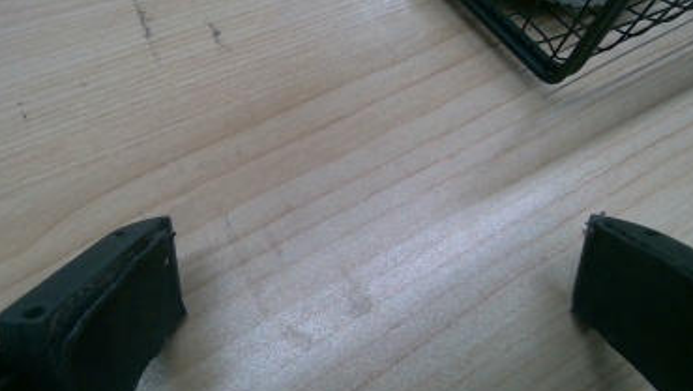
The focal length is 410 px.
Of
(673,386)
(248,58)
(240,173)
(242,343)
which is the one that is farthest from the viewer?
(248,58)

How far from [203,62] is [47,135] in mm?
51

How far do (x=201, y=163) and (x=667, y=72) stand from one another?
149 mm

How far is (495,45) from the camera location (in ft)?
0.46

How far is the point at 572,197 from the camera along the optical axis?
112mm

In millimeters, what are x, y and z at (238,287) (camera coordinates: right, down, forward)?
(-27, 23, 98)

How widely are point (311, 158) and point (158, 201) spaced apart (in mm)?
44

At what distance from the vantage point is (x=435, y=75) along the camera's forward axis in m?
0.13

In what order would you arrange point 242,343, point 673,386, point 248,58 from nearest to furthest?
point 673,386 → point 242,343 → point 248,58

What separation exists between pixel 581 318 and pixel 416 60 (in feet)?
0.29

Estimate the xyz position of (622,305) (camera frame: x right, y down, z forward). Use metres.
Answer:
(0.051, 0.020, 0.075)

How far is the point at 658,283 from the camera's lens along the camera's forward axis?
6.7cm

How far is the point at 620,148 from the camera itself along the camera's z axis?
0.394 feet

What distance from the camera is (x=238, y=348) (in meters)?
0.09

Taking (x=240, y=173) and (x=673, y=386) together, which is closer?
(x=673, y=386)

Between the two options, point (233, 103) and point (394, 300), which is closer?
point (394, 300)

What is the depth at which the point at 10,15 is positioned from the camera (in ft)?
0.46

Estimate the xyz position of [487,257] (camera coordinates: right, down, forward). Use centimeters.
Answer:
(3.6, 1.6, 10.4)

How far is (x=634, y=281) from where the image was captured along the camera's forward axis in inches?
2.83

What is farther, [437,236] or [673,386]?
[437,236]

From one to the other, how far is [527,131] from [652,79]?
1.93 inches

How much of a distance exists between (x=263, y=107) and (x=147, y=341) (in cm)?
7.6

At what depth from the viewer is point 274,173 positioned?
4.48 inches
